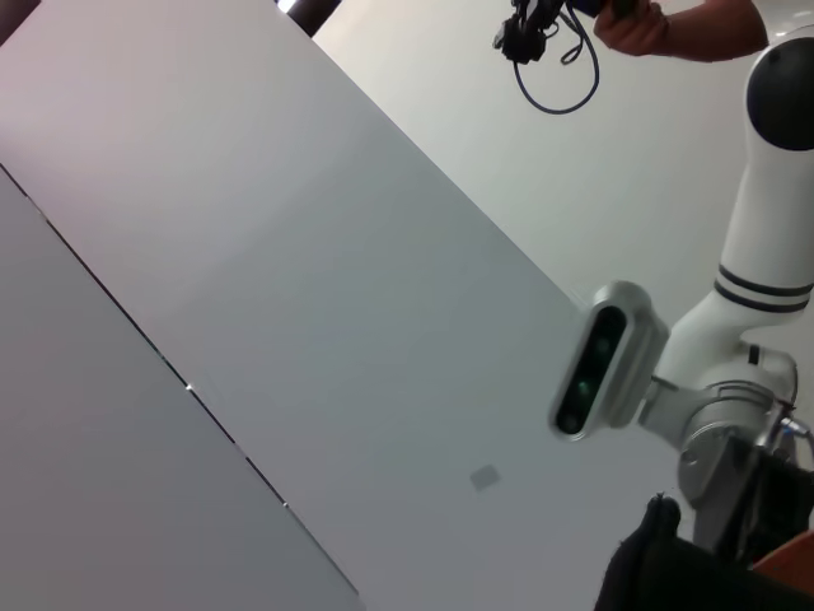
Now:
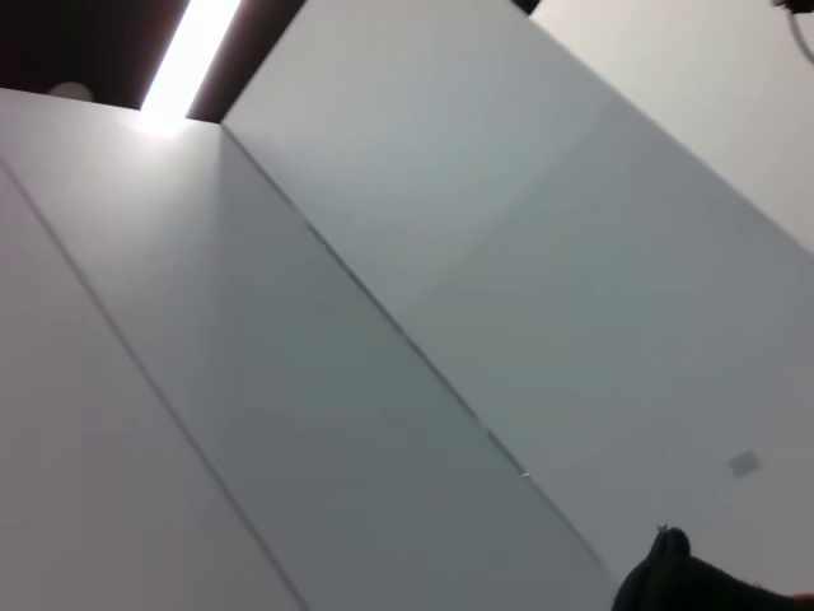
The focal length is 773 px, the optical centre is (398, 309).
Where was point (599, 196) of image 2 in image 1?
[357, 210]
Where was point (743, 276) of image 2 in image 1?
[485, 295]
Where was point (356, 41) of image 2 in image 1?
[107, 24]
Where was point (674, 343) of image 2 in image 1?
[423, 357]
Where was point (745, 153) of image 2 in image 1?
[497, 184]
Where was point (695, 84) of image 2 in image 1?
[455, 116]
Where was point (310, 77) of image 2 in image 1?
[53, 56]
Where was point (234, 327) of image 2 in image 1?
out of view
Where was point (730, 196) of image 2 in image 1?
[476, 219]
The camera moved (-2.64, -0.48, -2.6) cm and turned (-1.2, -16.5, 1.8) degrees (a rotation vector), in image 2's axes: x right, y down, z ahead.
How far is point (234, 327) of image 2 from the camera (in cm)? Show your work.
Match in image 1: out of view, so can't triangulate
Depth ≈ 81.4 cm
